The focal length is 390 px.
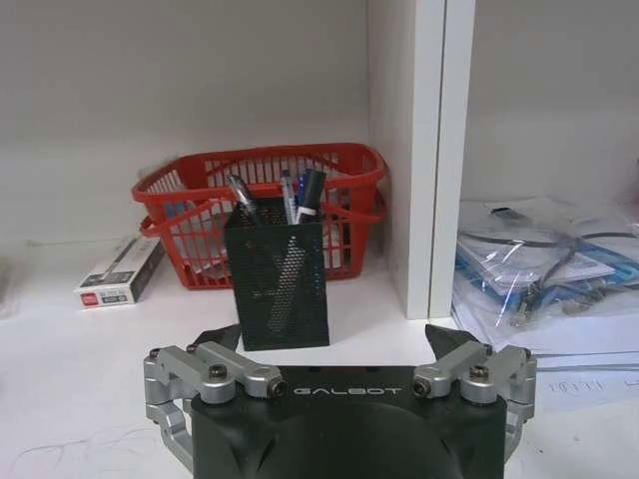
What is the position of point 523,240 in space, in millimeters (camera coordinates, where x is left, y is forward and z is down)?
(-178, 330, -2)

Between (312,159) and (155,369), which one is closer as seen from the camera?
(155,369)

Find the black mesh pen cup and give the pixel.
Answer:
(278, 281)

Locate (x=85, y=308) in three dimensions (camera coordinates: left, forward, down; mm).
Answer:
(236, 400, 68)

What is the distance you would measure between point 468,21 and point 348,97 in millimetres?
249

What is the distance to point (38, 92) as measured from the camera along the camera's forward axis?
1.587ft

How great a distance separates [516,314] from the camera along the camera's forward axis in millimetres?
304

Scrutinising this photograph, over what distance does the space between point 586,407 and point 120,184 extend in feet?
1.822

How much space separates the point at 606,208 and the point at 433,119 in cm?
42.4

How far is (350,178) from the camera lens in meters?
0.349

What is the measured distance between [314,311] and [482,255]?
15.9cm

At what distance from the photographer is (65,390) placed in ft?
0.973

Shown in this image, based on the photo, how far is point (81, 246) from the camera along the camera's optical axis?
0.549m

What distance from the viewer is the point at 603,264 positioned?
1.134 ft

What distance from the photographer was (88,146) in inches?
20.13

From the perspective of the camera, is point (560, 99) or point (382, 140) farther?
point (560, 99)

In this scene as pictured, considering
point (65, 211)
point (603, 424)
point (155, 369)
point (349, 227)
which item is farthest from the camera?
point (65, 211)

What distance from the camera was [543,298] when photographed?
1.015 feet
